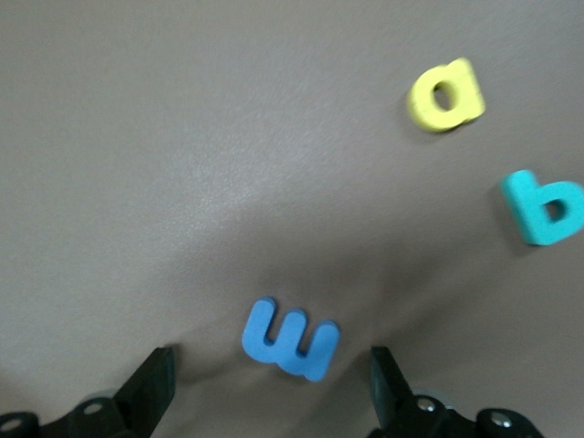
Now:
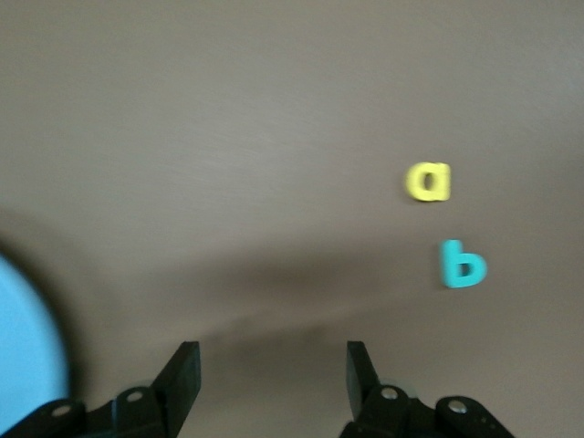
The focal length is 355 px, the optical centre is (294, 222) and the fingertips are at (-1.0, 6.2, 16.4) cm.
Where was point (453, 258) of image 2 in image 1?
[531, 197]
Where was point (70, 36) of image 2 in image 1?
out of view
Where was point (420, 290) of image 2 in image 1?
[493, 259]
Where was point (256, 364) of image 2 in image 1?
out of view
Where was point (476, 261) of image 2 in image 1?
[569, 193]
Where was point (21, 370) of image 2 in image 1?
out of view
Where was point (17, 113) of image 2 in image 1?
out of view
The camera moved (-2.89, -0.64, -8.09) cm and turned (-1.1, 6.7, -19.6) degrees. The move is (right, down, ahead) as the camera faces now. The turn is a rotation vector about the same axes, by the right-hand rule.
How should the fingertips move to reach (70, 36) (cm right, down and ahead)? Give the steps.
Match in image 1: out of view, so can't triangulate
Estimated depth ≈ 21.3 cm
Right of the camera ≈ -13.6 cm
Down from the camera ≈ -11.4 cm
From the fingertips = (right, down, depth) - fingertips = (-13.6, -11.4, 21.3) - (-1.0, 6.2, 16.4) = (-12.6, -17.6, 4.9) cm
If I closed now, would that point be between the fingertips? no
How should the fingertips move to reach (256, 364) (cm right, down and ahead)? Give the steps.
Match in image 1: out of view, so can't triangulate
Estimated depth ≈ 22.7 cm
Right of the camera = (x - centre x) × depth / focal length = (256 - 294) × 22.7 / 355 = -2.4 cm
Down from the camera = (y - centre y) × depth / focal length = (364 - 222) × 22.7 / 355 = 9.1 cm
From the fingertips = (right, down, depth) - fingertips = (-2.4, 9.1, 22.7) - (-1.0, 6.2, 16.4) = (-1.4, 2.9, 6.3) cm
If I closed now, would that point be between the fingertips? no
